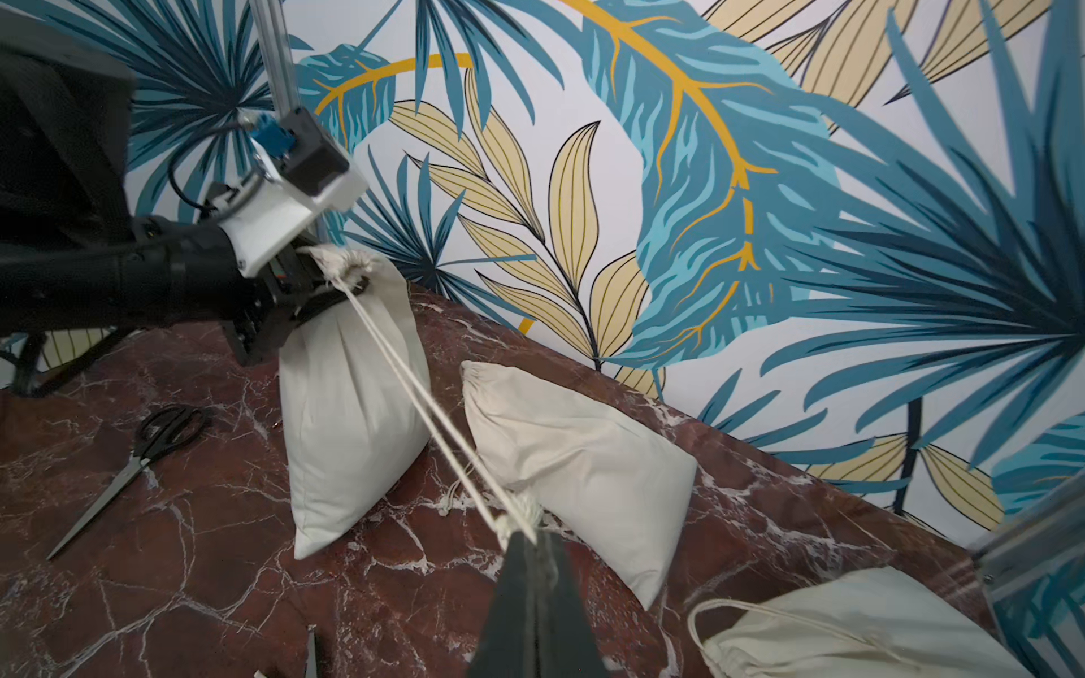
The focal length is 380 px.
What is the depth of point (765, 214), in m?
0.447
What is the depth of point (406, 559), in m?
0.386
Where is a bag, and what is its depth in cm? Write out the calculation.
Location: (563, 448)
Edges: (471, 362), (677, 540)
Size in the image = sqrt((677 - 471)**2 + (540 - 362)**2) = 272 px
True size ~ 27.4 cm
Distance = focal length * true size / size in the image = 380 * 27.4 / 272 = 38.3 cm
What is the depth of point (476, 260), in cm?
67.4
